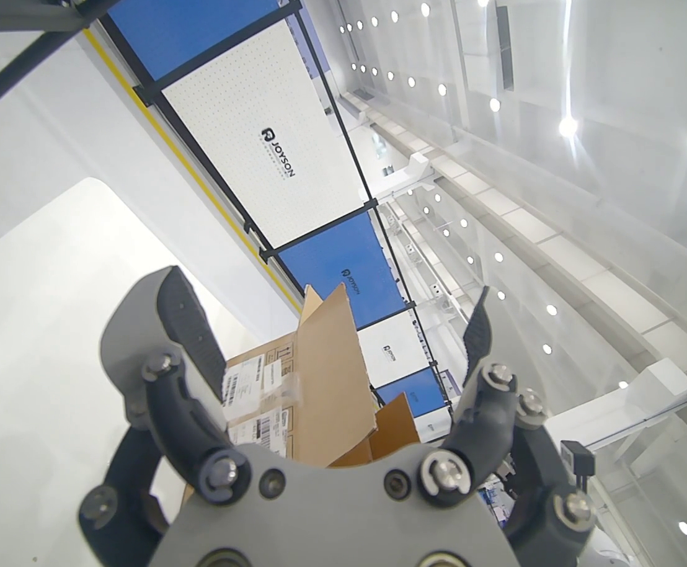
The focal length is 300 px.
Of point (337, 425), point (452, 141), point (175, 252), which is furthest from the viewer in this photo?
point (452, 141)

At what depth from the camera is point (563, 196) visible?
7971mm

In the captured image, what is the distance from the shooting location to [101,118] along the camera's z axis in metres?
1.387

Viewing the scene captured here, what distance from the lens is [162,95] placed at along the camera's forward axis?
6.168 ft

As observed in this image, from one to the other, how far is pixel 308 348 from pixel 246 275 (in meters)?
2.005

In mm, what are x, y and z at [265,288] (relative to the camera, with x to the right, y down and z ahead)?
(-681, 45, 2597)

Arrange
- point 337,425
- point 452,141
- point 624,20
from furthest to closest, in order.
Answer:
point 452,141, point 624,20, point 337,425

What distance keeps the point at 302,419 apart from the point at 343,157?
7.554 ft

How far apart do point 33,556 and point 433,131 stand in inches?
528.79

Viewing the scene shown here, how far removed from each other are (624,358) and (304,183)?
8619 millimetres

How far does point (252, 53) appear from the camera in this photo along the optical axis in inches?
71.74

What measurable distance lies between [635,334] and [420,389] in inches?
217.74

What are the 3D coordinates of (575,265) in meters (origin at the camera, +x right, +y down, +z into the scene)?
(6.027, -0.456, 7.621)

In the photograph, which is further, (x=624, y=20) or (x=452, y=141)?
(x=452, y=141)

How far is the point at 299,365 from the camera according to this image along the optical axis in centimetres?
43.6

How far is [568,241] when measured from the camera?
318.85 inches

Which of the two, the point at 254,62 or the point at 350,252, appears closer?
the point at 254,62

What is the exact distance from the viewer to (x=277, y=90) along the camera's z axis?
78.05 inches

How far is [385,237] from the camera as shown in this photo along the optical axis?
2948 millimetres

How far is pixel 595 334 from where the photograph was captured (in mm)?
7464

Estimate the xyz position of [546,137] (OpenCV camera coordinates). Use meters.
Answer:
(5.457, -3.932, 7.734)

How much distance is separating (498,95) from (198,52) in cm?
970.1
